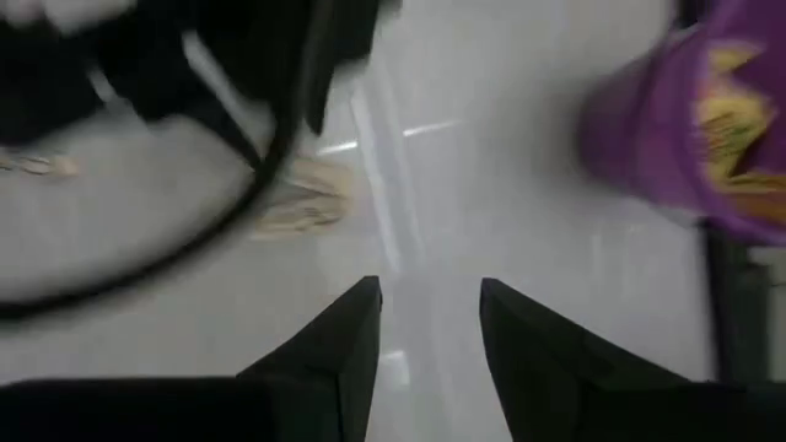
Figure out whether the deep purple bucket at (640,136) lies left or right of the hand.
right
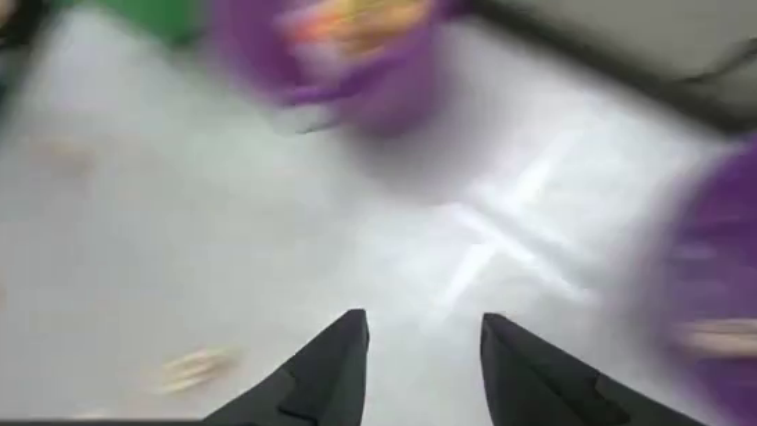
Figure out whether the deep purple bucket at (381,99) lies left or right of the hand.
left
